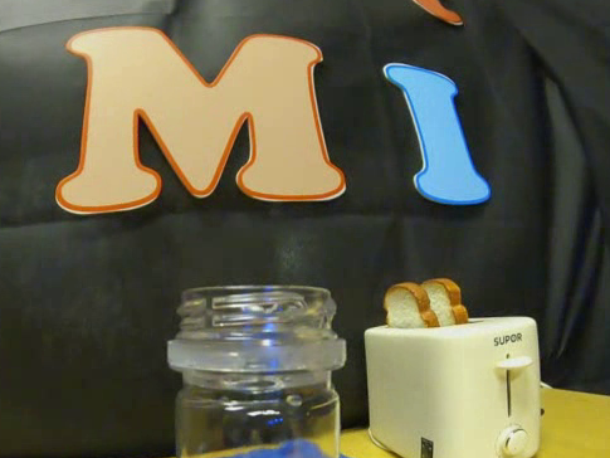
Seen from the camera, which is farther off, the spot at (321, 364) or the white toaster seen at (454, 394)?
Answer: The white toaster seen at (454, 394)
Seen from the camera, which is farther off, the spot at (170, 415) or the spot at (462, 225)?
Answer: The spot at (462, 225)
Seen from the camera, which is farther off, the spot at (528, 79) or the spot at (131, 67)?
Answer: The spot at (528, 79)
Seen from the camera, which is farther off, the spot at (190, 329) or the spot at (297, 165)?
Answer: The spot at (297, 165)
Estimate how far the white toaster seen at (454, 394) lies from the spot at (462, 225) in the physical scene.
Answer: 33.2 cm
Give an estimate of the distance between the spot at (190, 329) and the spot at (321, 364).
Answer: 3.0 cm
